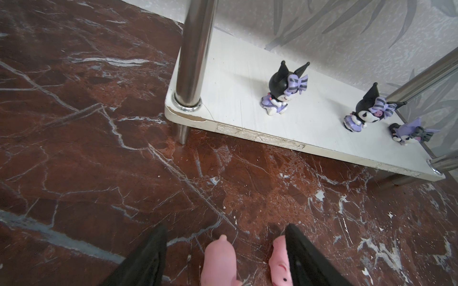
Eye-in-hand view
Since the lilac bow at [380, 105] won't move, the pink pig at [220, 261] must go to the right in the image to meet it.
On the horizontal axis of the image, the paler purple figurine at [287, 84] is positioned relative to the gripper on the right.
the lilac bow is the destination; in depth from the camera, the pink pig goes farther
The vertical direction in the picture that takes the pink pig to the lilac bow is up.
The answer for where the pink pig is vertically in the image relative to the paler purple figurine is down.
